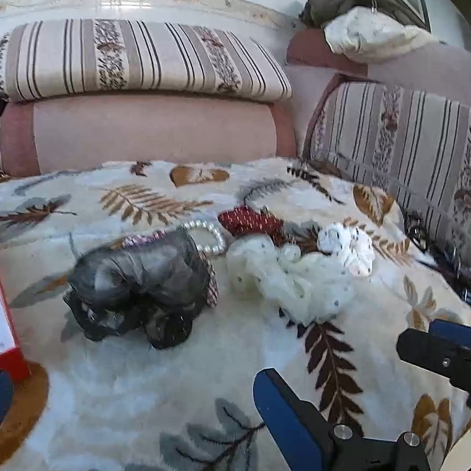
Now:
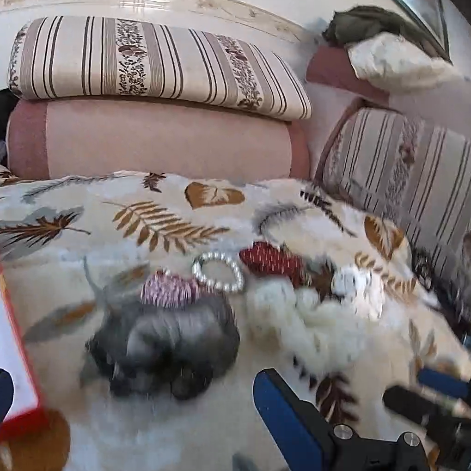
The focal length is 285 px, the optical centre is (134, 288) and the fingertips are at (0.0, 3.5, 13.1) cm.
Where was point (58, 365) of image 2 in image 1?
[42, 325]
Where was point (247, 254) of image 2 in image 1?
[225, 216]
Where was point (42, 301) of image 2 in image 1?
[29, 273]
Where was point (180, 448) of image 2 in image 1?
[160, 394]
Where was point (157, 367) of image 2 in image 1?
[137, 322]
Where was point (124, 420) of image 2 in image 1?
[103, 368]
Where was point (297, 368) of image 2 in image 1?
[284, 318]
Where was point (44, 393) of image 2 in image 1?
[27, 349]
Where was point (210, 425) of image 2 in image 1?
[191, 373]
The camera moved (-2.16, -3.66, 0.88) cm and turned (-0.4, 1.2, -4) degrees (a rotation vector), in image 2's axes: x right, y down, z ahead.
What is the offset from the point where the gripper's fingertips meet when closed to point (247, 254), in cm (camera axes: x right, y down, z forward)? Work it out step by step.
Same point in image 1: (225, 216)
Lens distortion: small
Without the rotation = (225, 216) rotated by (0.4, -1.2, 4) degrees = (223, 221)
Shift in y = 221 - 254 = -33 px
Pixels from centre = 221 - 288 = -67 px
Depth = (focal length × move down - pixels from centre × move ahead) / shift = (285 × (-3.66) - (-67) × 0.88) / (-33) = (-1043.1 - (-58.96)) / (-33) = -984.14 / (-33) = 29.8 cm
Right of the camera ≈ 12.5 cm
Down from the camera ≈ -3.8 cm
From the fingertips = (right, down, depth) - fingertips = (12.5, -3.8, 29.8) - (0.0, 3.5, 13.1) = (12.5, -7.3, 16.7) cm
Would closing now pinch that exact spot? no
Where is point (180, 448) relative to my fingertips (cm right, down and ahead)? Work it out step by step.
Same point in image 1: (160, 394)
Lens distortion: too large to triangulate
Estimated depth ≈ 15.8 cm
Right of the camera ≈ 2.9 cm
Down from the camera ≈ 10.0 cm
From the fingertips = (right, down, depth) - fingertips = (2.9, 10.0, 15.8) - (0.0, 3.5, 13.1) = (2.9, 6.5, 2.7) cm
Would closing now pinch that exact spot? no
